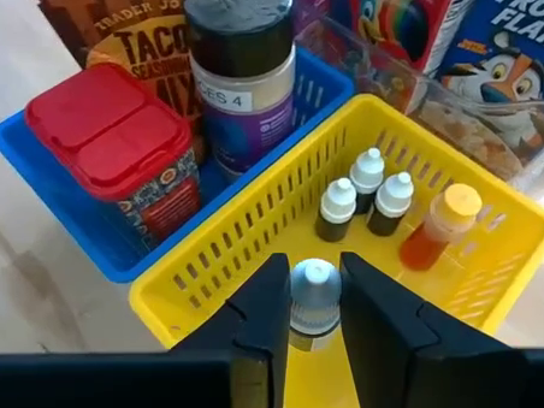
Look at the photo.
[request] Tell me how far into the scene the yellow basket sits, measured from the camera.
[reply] ~19.2 centimetres
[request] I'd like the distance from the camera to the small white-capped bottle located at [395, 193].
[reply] ~19.1 centimetres
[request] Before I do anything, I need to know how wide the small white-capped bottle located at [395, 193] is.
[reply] ~1.6 centimetres
